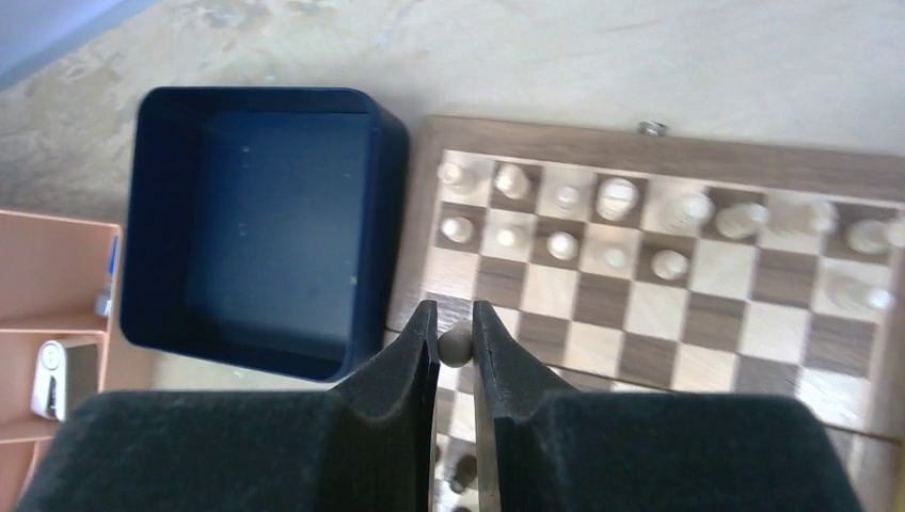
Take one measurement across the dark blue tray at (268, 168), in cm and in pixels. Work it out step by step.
Physical span ≈ 19.0 cm
Edges: (129, 215), (397, 240)
Apparent span = sqrt((397 - 129)^2 + (240 - 215)^2) = 269 px
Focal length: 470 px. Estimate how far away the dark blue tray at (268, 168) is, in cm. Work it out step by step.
Distance from the camera = focal length * physical span / apparent span = 470 * 19.0 / 269 = 33.2 cm
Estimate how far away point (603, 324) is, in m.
0.272
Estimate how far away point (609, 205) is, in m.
0.228
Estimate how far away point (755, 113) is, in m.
0.275
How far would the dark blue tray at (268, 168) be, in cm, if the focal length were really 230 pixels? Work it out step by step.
Distance from the camera = focal length * physical span / apparent span = 230 * 19.0 / 269 = 16.2 cm
